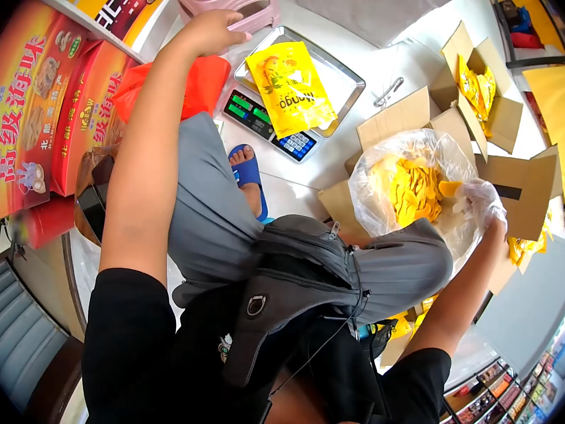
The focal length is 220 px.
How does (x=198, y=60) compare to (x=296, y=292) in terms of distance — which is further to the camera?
(x=198, y=60)

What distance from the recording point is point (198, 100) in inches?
15.45

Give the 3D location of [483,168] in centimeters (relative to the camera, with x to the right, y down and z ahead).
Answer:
(80.5, -16.8, 58.0)

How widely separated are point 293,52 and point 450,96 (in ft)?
2.19

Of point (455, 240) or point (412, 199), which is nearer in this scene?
point (455, 240)

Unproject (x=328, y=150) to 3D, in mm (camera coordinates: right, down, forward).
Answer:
(152, -203, 694)

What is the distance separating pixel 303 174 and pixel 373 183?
241 millimetres

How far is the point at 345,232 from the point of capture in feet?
2.11

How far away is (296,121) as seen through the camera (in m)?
0.53

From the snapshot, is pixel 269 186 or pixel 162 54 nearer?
pixel 162 54

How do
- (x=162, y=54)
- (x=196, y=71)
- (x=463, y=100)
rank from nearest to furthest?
(x=162, y=54), (x=196, y=71), (x=463, y=100)

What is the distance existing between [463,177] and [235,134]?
0.71 meters

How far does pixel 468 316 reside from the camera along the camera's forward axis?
0.777 feet

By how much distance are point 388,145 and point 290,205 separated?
371 millimetres

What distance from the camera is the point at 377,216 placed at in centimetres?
57.7

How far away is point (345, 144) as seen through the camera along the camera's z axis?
2.284 ft

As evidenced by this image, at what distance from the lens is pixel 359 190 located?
1.845 feet

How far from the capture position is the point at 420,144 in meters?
0.47

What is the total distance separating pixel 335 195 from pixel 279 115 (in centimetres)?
26.8

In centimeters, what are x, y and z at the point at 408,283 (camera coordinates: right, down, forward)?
(24.2, 13.9, 35.5)

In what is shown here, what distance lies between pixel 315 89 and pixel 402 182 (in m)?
0.41

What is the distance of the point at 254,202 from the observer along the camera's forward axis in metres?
0.60

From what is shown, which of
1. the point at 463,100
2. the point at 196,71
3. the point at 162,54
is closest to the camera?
the point at 162,54
